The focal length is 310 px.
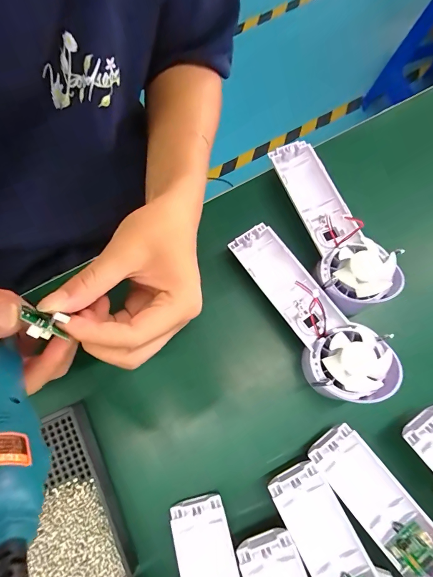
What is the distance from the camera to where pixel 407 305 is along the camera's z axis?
624 mm

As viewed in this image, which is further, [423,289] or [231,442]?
[423,289]

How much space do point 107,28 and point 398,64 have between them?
4.042 ft

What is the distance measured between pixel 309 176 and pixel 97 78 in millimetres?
198

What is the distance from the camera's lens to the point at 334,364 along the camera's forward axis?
244mm

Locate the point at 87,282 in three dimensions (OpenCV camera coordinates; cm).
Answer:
(-7.8, -0.3, 18.9)

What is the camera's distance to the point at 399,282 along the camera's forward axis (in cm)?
26.1

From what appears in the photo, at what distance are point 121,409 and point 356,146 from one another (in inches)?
22.23

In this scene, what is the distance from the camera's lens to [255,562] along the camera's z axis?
207mm

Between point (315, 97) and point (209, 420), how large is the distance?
1541mm

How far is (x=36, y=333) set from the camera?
17.0 cm

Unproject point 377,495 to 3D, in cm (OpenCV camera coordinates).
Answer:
(12.6, 16.3, 23.6)

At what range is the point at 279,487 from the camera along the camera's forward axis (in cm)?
22.6

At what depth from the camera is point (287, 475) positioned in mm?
232

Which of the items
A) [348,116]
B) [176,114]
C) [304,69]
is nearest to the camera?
[176,114]

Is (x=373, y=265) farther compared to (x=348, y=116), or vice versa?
(x=348, y=116)

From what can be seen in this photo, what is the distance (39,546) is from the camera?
0.217m

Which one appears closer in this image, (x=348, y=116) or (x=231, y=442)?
(x=231, y=442)

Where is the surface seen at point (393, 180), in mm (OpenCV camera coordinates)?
(278, -166, 519)

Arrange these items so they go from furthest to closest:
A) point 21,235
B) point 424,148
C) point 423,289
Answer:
1. point 423,289
2. point 424,148
3. point 21,235

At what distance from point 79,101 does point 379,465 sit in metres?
0.367

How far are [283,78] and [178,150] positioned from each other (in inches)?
58.33

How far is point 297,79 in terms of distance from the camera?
1.467 m
